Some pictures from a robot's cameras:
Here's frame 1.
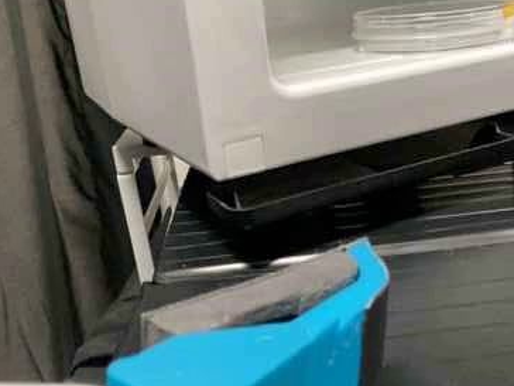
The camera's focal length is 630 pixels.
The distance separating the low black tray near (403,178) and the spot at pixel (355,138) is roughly three centimetres.
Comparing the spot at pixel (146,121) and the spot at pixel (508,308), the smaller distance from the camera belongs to the spot at pixel (508,308).
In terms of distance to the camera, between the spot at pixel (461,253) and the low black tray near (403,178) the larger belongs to the low black tray near (403,178).
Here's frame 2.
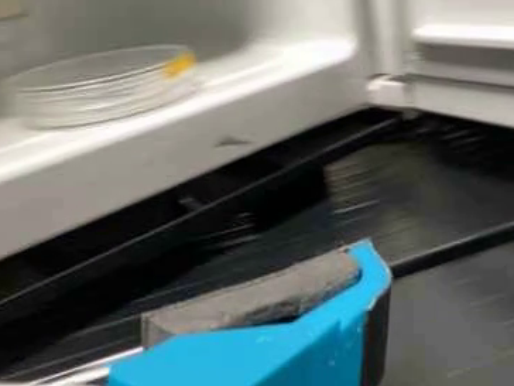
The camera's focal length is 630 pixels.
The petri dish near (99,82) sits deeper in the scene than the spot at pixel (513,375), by nine centimetres.
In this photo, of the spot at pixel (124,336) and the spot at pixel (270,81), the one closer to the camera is the spot at pixel (124,336).
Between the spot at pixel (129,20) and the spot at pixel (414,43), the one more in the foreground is the spot at pixel (414,43).
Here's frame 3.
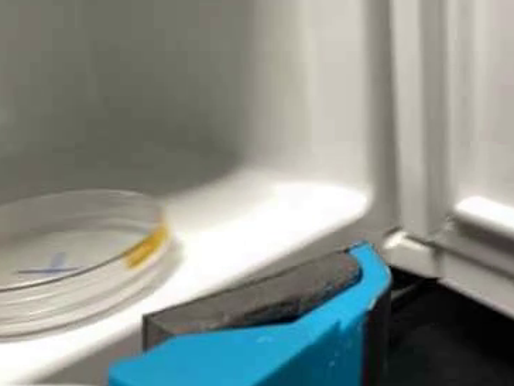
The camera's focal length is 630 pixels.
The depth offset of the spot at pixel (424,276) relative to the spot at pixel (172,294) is eight centimetres.
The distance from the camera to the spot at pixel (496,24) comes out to twenty-two centimetres.
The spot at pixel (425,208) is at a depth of twenty-eight centimetres.
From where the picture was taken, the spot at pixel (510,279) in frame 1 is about twenty-four centimetres away.
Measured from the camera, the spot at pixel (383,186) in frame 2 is thirty-five centimetres away.
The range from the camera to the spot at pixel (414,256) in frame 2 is twenty-eight centimetres.
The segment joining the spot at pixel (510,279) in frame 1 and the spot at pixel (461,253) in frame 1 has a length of three centimetres.
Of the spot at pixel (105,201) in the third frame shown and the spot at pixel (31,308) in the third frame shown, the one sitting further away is the spot at pixel (105,201) in the third frame shown.
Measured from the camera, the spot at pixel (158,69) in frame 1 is thirty centimetres away.
